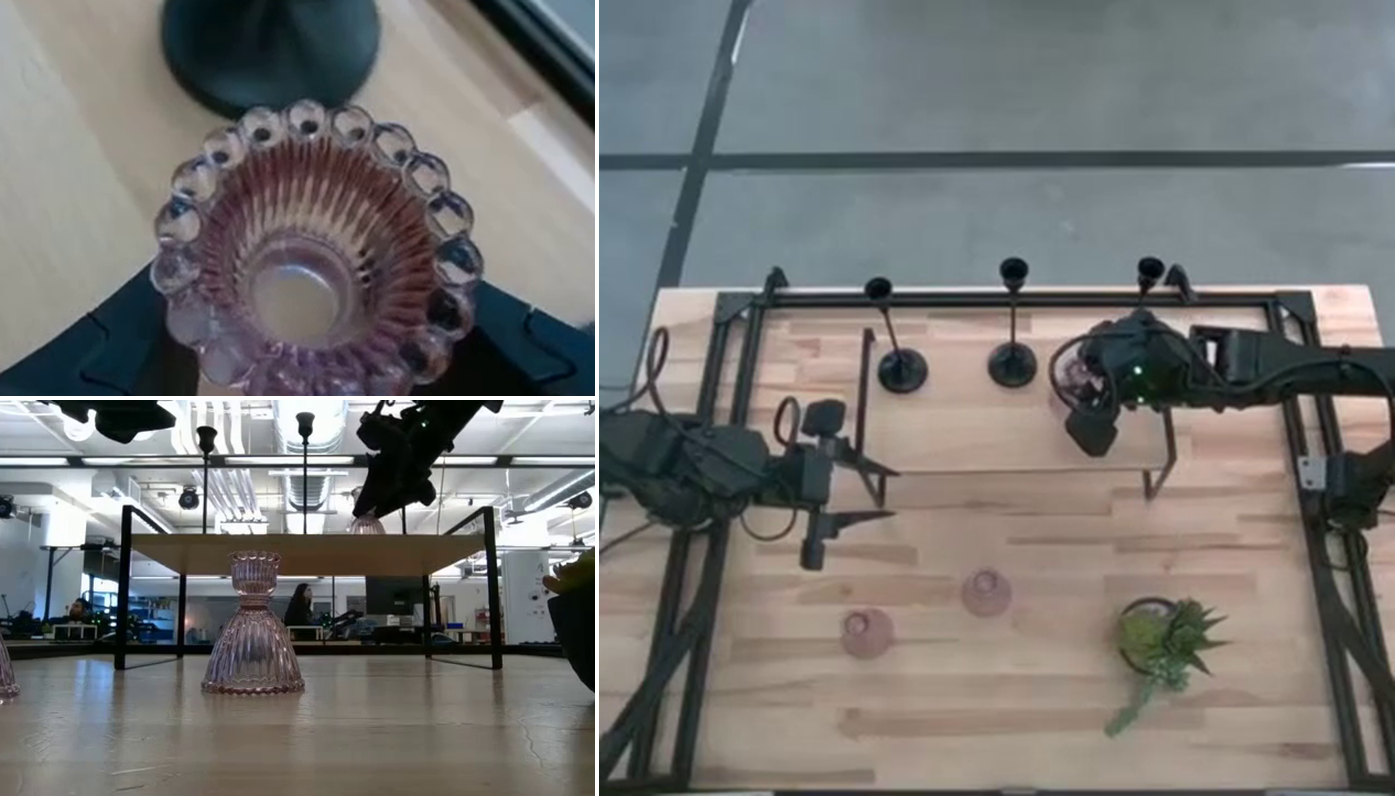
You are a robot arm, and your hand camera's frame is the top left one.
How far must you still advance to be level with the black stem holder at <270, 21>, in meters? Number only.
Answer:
0.079
